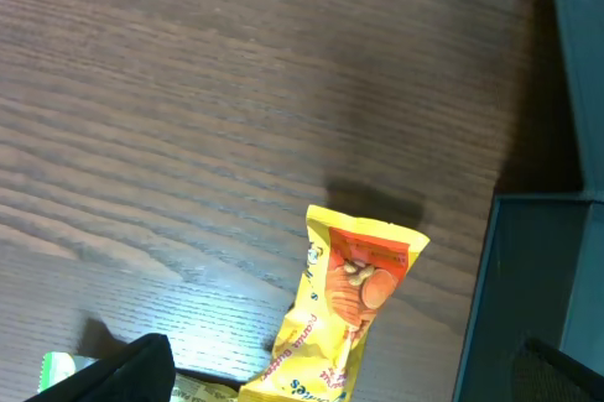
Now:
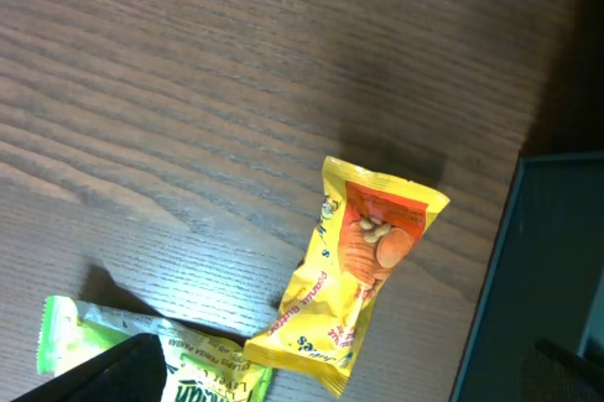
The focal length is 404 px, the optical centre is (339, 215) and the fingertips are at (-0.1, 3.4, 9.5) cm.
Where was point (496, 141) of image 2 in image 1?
[472, 179]
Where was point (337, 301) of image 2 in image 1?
[327, 343]
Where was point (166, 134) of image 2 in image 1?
[158, 189]
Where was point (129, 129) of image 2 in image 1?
[123, 186]
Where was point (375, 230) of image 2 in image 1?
[359, 273]
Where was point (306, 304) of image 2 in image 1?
[297, 347]
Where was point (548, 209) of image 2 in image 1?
[522, 244]
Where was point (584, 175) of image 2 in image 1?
[550, 213]
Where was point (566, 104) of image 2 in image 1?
[534, 141]
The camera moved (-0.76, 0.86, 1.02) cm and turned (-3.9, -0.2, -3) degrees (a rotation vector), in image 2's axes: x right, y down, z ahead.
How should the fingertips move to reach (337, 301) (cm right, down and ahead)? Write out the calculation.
Same point in image 1: (327, 343)
Lens distortion: small
With the camera's turn undone = (327, 343) rotated by (3.9, 0.2, 3) degrees = (323, 313)
Disparity in x = 323 − 337 = -14 px
Pixels from centre = 323 − 339 = -16 px
Depth = (focal length × move right − pixels from centre × move ahead) ÷ disparity = (404 × (-0.76) − (-16) × 1.02) ÷ (-14) = (-307.04 − (-16.32)) ÷ (-14) = -290.72 ÷ (-14) = 20.8 cm
Right of the camera = (x − centre x) × depth ÷ focal length = (337 − 339) × 20.8 ÷ 404 = -0.1 cm
Down from the camera = (y − centre y) × depth ÷ focal length = (301 − 215) × 20.8 ÷ 404 = 4.4 cm
Offset = (right, down, depth) − fingertips = (-0.1, 4.4, 20.8) − (-0.1, 3.4, 9.5) = (0.0, 1.0, 11.3) cm
Between the fingers? no
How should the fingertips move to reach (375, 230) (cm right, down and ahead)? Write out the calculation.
Same point in image 1: (359, 273)
Lens distortion: small
With the camera's turn undone = (359, 273) rotated by (3.9, 0.2, 3) degrees = (358, 246)
Disparity in x = 358 − 375 = -17 px
Pixels from centre = 358 − 339 = 19 px
Depth = (focal length × move right − pixels from centre × move ahead) ÷ disparity = (404 × (-0.76) − 19 × 1.02) ÷ (-17) = (-307.04 − 19.38) ÷ (-17) = -326.42 ÷ (-17) = 19.2 cm
Right of the camera = (x − centre x) × depth ÷ focal length = (375 − 339) × 19.2 ÷ 404 = 1.7 cm
Down from the camera = (y − centre y) × depth ÷ focal length = (230 − 215) × 19.2 ÷ 404 = 0.7 cm
Offset = (right, down, depth) − fingertips = (1.7, 0.7, 19.2) − (-0.1, 3.4, 9.5) = (1.8, -2.7, 9.7) cm
Between the fingers? no
